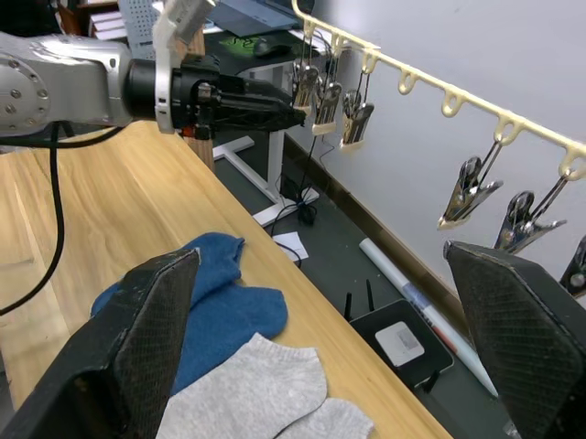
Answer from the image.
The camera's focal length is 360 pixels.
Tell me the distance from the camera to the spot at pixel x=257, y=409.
33.2 cm
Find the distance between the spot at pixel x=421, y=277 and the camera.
119.4 cm
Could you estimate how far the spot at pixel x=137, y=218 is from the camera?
50.6 cm
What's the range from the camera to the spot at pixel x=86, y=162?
58.3 cm
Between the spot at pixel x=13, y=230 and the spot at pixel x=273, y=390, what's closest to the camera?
the spot at pixel x=273, y=390
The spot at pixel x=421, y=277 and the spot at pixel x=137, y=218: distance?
96.6 cm
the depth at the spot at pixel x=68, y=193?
53.1 cm
